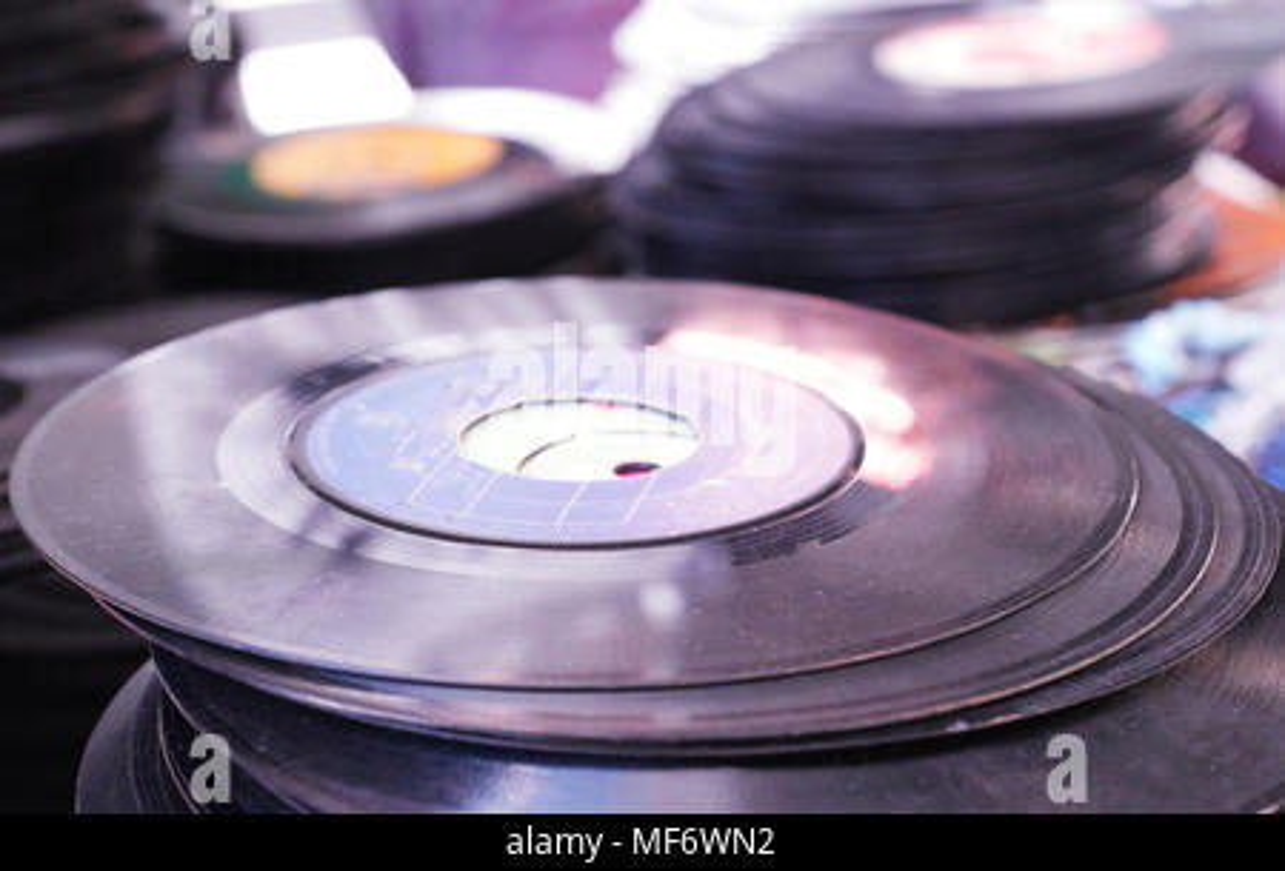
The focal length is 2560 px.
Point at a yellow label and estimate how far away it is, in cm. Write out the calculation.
Position in the image: (372, 161)
Opposite edges: (252, 172), (501, 152)
Apparent size = sqrt((501 - 252)^2 + (172 - 152)^2) = 250 px
Physical size: about 7.9 cm
Distance = focal length * physical size / apparent size = 2560 * 7.9 / 250 = 80.9 cm
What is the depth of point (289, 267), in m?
0.713
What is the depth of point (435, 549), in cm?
44.3
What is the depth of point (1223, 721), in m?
0.426
